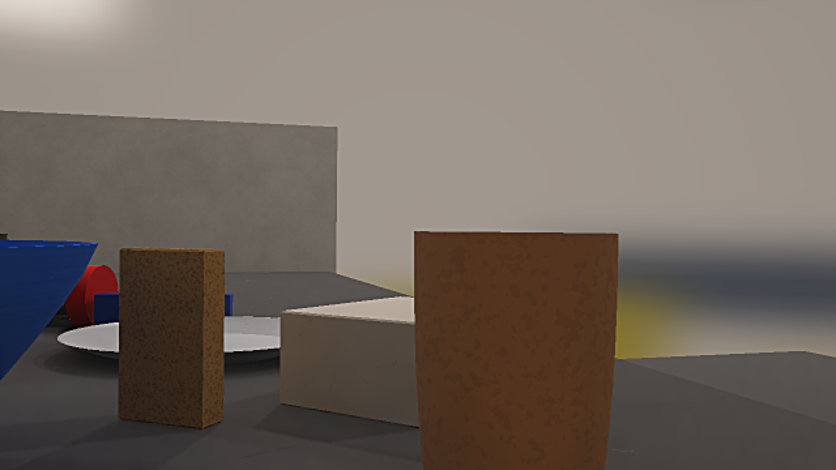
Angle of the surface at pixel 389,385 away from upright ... 0 deg
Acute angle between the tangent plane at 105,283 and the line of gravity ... 0 deg
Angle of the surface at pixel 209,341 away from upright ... 0 deg
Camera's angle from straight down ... 90 deg
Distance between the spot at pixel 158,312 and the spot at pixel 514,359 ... 15.7 cm
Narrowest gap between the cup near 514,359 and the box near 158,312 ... 9.5 cm
